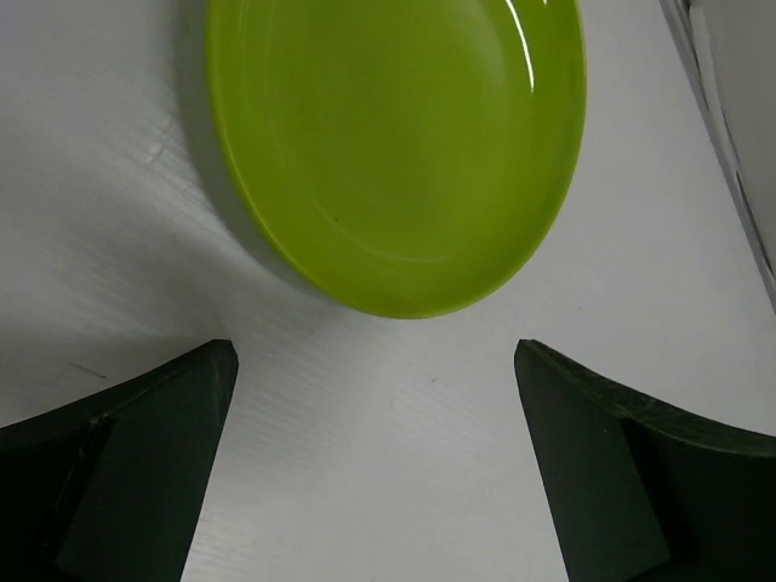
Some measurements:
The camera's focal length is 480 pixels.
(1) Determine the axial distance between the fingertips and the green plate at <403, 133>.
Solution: 6.9cm
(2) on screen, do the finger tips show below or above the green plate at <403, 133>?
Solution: below
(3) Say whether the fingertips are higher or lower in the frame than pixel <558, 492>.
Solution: higher
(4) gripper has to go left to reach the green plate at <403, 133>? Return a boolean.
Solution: false
